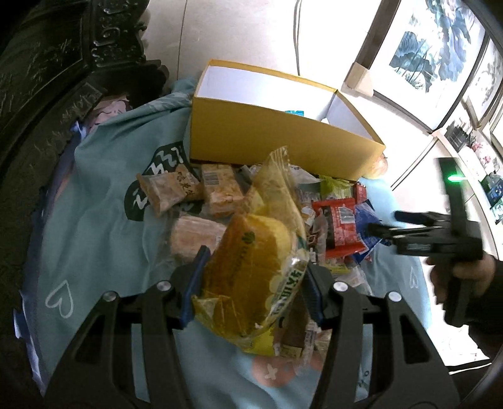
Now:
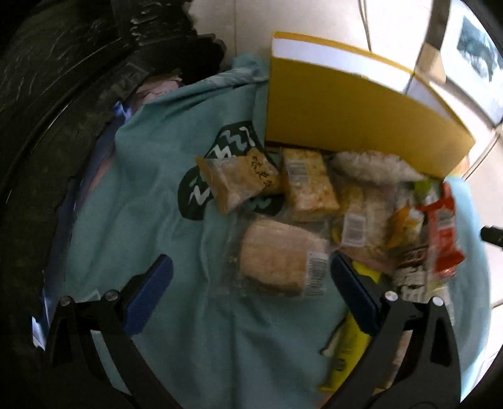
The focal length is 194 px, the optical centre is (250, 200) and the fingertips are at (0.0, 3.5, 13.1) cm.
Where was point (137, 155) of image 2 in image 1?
[92, 171]
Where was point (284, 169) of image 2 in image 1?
[202, 178]
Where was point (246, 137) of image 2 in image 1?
[176, 156]
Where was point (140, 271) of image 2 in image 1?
[99, 262]
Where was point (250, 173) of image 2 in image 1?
[176, 185]
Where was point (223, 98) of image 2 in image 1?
[160, 122]
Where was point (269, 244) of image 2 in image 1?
[188, 230]
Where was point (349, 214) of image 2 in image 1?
[252, 207]
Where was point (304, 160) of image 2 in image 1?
[216, 171]
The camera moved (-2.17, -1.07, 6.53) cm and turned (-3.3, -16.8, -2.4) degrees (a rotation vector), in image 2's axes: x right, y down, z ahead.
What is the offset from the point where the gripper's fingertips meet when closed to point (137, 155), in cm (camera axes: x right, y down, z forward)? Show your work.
Same point in image 1: (92, 171)
Lens distortion: too large to triangulate
Depth ≈ 20.8 cm
Right of the camera ≈ -14.1 cm
Down from the camera ≈ -5.5 cm
Offset = (right, down, depth) - fingertips = (-14.1, -5.5, 20.8) - (0.0, 3.5, 13.1) = (-14.1, -9.0, 7.7) cm
Between the fingers? no
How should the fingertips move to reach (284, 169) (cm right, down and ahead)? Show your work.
Same point in image 1: (202, 178)
Lens distortion: too large to triangulate
Depth ≈ 18.9 cm
Right of the camera = (x - centre x) * depth / focal length = (284 - 250) * 18.9 / 194 = 3.3 cm
Down from the camera = (y - centre y) * depth / focal length = (169 - 200) * 18.9 / 194 = -3.0 cm
Offset = (right, down, depth) - fingertips = (3.3, -3.0, 18.9) - (0.0, 3.5, 13.1) = (3.3, -6.5, 5.8) cm
Between the fingers? no
